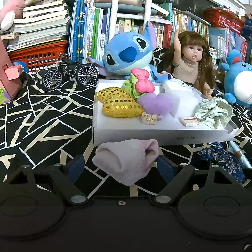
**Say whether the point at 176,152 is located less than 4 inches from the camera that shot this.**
Nope.

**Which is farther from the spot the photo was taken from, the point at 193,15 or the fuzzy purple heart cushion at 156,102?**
point at 193,15

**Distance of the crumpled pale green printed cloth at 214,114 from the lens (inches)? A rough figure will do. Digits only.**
10

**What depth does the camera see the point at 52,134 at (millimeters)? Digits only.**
220

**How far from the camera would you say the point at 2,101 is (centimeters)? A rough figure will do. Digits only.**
29

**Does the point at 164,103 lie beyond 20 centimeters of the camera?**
Yep.

